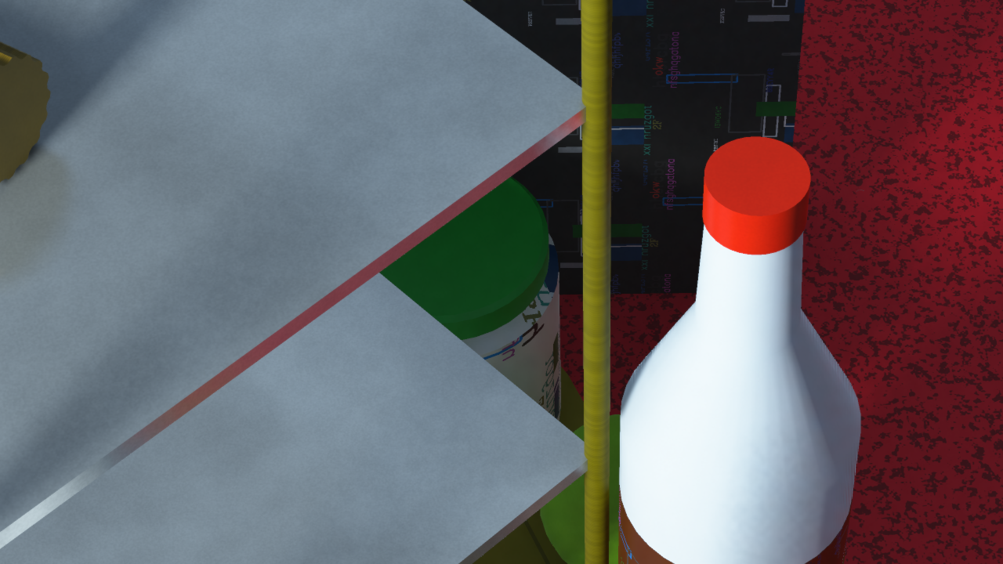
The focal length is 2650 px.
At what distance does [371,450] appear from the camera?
852mm

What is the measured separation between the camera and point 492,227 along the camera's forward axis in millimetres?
989

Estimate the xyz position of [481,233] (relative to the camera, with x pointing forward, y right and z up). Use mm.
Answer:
(987, -7, 18)

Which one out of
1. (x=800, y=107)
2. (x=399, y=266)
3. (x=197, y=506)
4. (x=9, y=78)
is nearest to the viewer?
(x=9, y=78)

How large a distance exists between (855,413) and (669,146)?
0.23m

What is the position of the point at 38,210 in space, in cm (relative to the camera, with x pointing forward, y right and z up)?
(70.1, -12.2, 1.9)

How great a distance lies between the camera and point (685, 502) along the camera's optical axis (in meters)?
0.82

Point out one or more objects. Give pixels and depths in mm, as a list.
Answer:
- bottle (741,392): 795 mm

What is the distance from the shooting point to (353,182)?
70.5cm

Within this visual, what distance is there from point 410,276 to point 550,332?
0.06 metres

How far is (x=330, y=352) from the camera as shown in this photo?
2.881 ft

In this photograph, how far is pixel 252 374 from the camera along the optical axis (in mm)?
873

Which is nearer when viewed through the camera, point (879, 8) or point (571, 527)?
point (571, 527)

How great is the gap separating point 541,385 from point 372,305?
145 millimetres

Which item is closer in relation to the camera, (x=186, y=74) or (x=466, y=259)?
(x=186, y=74)

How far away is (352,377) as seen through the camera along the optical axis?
871 millimetres

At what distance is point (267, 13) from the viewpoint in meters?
0.74

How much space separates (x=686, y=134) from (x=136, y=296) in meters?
0.39
